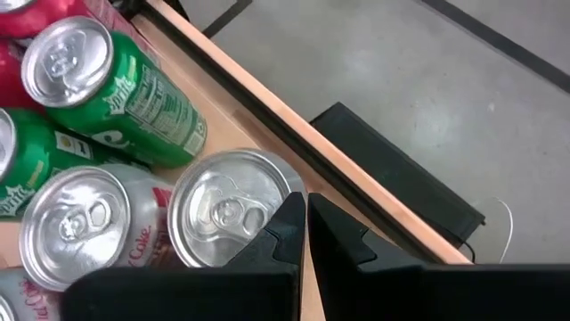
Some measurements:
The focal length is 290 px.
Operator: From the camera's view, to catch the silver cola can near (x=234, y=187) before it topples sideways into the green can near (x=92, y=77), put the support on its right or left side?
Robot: left
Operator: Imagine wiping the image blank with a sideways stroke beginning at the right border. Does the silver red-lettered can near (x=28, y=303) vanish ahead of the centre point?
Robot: no
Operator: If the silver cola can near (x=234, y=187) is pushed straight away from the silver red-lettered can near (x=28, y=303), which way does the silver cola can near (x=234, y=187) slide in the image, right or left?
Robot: right
